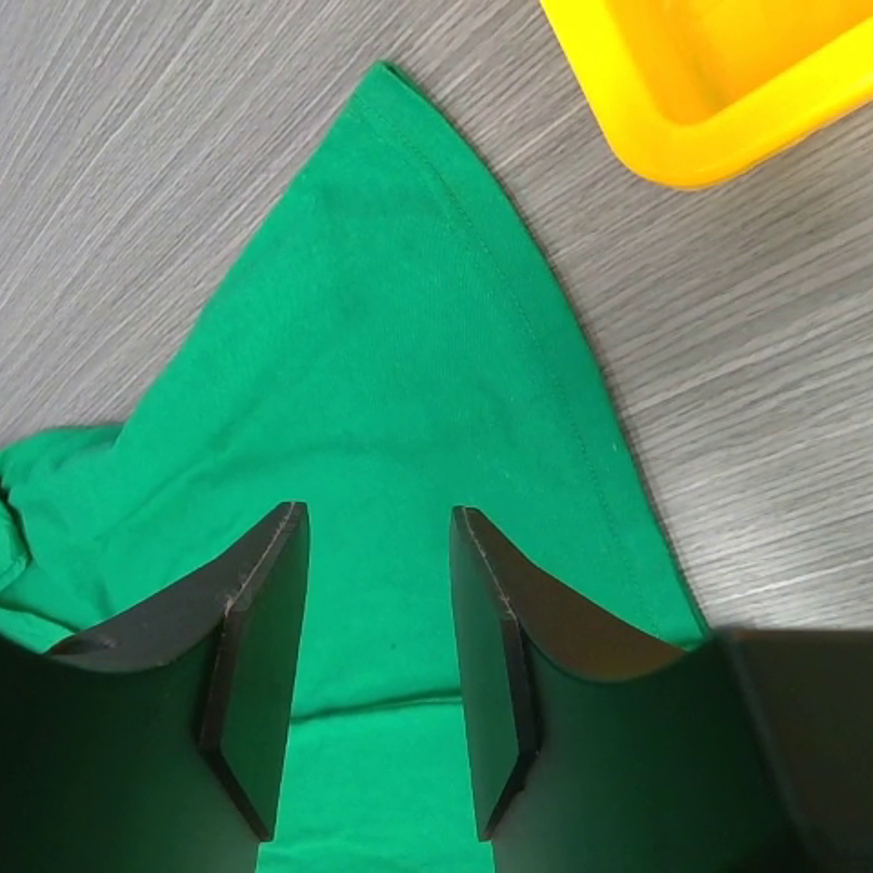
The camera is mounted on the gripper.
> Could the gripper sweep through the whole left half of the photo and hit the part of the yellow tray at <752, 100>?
No.
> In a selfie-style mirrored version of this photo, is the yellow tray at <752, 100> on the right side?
No.
